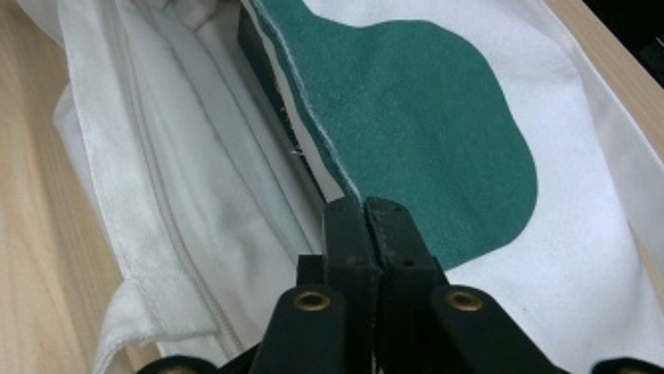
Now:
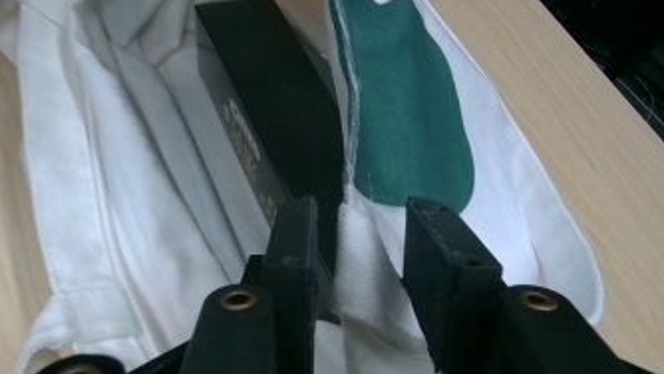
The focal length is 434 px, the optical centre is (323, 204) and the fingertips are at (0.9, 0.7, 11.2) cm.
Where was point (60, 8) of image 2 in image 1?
out of view
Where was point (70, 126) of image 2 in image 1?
[115, 87]
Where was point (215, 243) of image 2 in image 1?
[279, 227]
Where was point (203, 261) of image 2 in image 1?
[270, 248]
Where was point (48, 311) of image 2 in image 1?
[124, 300]
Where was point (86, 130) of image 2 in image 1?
[129, 95]
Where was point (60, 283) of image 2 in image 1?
[131, 267]
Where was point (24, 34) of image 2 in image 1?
out of view
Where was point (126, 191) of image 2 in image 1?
[180, 166]
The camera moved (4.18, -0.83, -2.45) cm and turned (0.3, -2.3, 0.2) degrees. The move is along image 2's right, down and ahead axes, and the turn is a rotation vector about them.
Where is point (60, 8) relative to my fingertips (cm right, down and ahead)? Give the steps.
Same point in image 1: out of view, so can't triangulate
Depth ≈ 22.3 cm
Right of the camera ≈ -13.7 cm
Down from the camera ≈ -10.2 cm
From the fingertips = (right, down, depth) − fingertips = (-13.7, -10.2, 22.3) − (0.9, 0.7, 11.2) = (-14.6, -10.9, 11.1) cm
If I closed now, would that point be between the fingertips? no
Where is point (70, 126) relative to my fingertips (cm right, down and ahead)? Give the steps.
Same point in image 1: (115, 87)
Lens distortion: small
With the camera's turn undone = (115, 87) rotated by (-0.3, 2.3, -0.2) degrees = (136, 92)
Shift in x = 136 − 70 = 66 px
Pixels from centre = 136 − 323 = -187 px
Depth = (focal length × move right − pixels from centre × move ahead) / shift = (434 × 4.18 − (-187) × (-2.45)) / 66 = (1814.12 − 458.15) / 66 = 1355.97 / 66 = 20.5 cm
Right of the camera ≈ -12.1 cm
Down from the camera ≈ -3.7 cm
From the fingertips = (right, down, depth) − fingertips = (-12.1, -3.7, 20.5) − (0.9, 0.7, 11.2) = (-13.0, -4.4, 9.3) cm
If I closed now, would that point be between the fingertips? no
